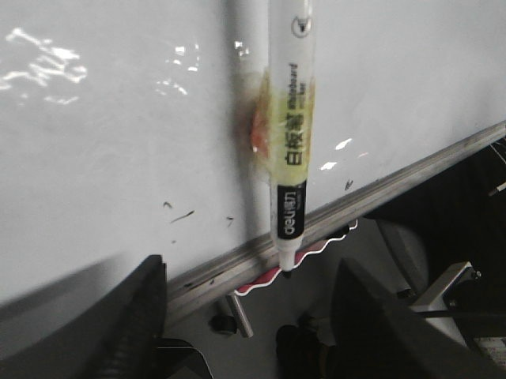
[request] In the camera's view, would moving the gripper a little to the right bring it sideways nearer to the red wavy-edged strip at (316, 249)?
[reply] yes
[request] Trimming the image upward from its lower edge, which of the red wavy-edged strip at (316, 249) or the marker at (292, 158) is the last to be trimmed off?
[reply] the marker
